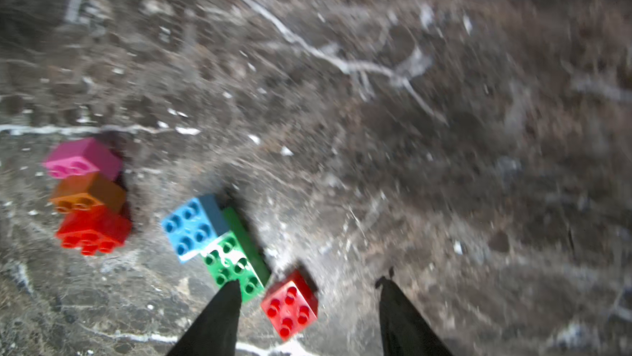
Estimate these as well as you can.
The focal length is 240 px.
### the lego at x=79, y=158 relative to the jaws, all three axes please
left by 168 mm, up by 7 mm, forward by 93 mm

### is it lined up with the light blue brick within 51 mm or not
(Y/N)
N

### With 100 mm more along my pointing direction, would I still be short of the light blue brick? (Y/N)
N

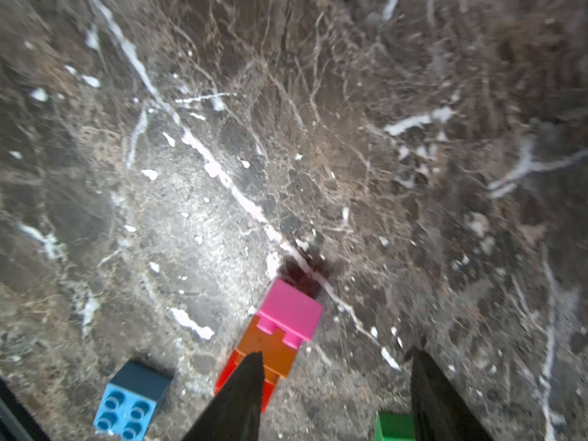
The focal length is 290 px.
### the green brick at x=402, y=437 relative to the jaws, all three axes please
right by 46 mm, down by 127 mm, forward by 44 mm

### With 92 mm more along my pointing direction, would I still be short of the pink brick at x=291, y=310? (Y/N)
N

